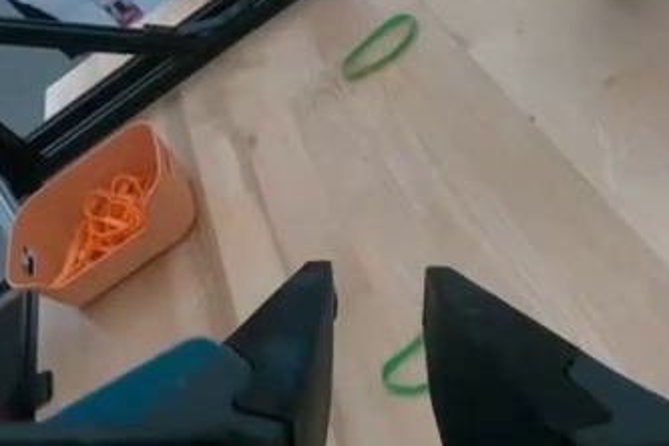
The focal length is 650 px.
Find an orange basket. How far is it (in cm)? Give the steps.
Pixel: (133, 153)
Opposite edges: (8, 282), (177, 166)
Apparent span = √((177 − 8)² + (282 − 166)²) = 205 px
Real span ≈ 16.0 cm
Distance = focal length × real span / apparent span = 650 × 16.0 / 205 = 50.7 cm
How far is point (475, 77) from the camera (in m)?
0.463
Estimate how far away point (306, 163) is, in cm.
50.1
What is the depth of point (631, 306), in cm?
31.9
